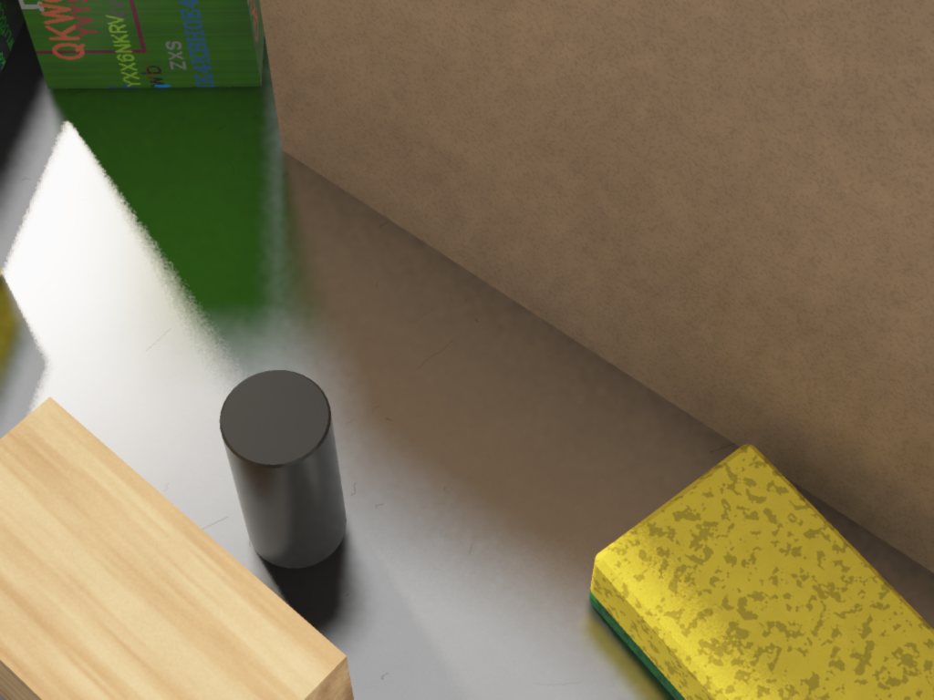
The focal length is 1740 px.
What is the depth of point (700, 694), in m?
0.46
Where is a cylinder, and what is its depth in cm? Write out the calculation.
Position in the image: (285, 467)
Endpoints: (235, 482), (336, 455)
Apparent size = √((336 - 235)² + (482 - 455)²) = 105 px
Real size ≈ 2.8 cm
Depth = focal length × real size / apparent size = 1740 × 2.8 / 105 = 46.4 cm
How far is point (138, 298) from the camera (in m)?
0.55
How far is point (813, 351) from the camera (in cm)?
45.7
